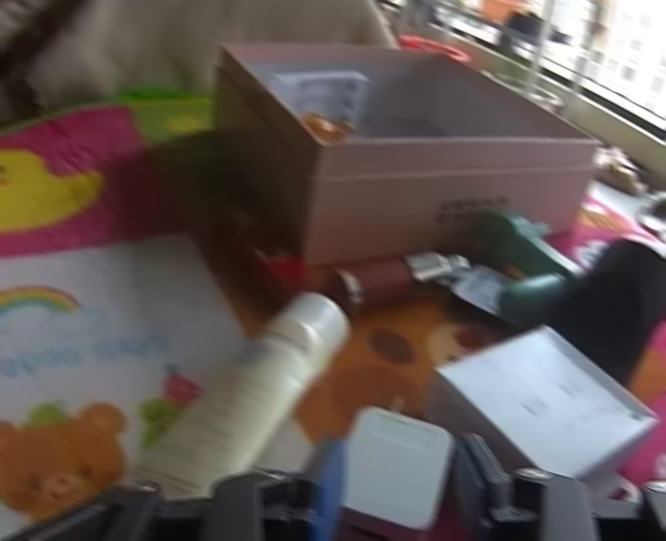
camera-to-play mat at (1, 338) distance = 22.4cm.
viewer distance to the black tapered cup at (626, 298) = 26.2cm.
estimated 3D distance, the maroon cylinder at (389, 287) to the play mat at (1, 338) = 17.8cm.
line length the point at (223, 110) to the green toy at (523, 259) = 23.1cm.
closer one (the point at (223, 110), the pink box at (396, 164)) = The pink box at (396, 164).
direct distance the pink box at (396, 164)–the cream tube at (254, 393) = 14.9cm.
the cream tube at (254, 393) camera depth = 18.8cm.
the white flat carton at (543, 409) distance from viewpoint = 20.2cm.
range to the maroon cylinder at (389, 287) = 27.6cm.
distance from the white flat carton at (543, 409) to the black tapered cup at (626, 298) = 9.6cm.
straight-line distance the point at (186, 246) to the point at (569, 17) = 234.6cm.
